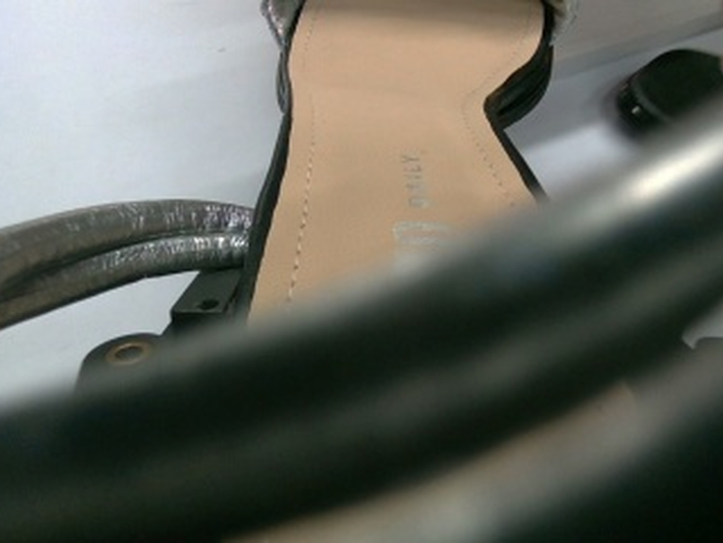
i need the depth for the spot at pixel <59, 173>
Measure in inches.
8.1in
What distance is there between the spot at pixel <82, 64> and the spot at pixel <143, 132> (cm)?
6.4cm
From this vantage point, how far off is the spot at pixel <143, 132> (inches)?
8.7in
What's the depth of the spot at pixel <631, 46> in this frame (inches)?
10.4in
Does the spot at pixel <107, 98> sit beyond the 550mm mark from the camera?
no
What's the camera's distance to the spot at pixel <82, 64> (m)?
0.248m
